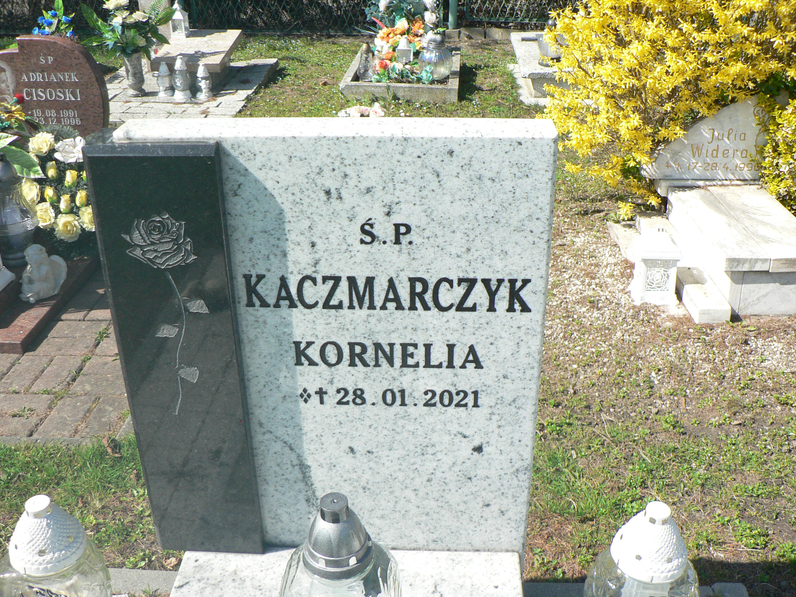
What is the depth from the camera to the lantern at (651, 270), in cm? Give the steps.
Edge pixels: (659, 226), (654, 304)
Real span parallel to the image plane ~ 25.0 cm
Apparent span = sqrt((659 - 654)**2 + (304 - 226)**2) = 78 px
Focal length ~ 830 px
Distance from the camera = focal length * real span / apparent span = 830 * 25.0 / 78 = 266.0 cm
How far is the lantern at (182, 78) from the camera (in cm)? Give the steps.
Edge pixels: (180, 55), (182, 101)
Real span parallel to the image plane ~ 26.5 cm
Apparent span = sqrt((182 - 180)**2 + (101 - 55)**2) = 46 px
Distance from the camera = focal length * real span / apparent span = 830 * 26.5 / 46 = 478.2 cm
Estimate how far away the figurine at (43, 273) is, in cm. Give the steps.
Edge pixels: (34, 244), (34, 302)
Real span parallel to the image plane ~ 19.0 cm
Apparent span = 302 - 244 = 58 px
Distance from the camera = focal length * real span / apparent span = 830 * 19.0 / 58 = 271.9 cm
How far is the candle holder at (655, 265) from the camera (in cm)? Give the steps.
Edge pixels: (660, 226), (654, 304)
Real span parallel to the image plane ~ 25.1 cm
Apparent span = sqrt((660 - 654)**2 + (304 - 226)**2) = 78 px
Distance from the camera = focal length * real span / apparent span = 830 * 25.1 / 78 = 267.1 cm
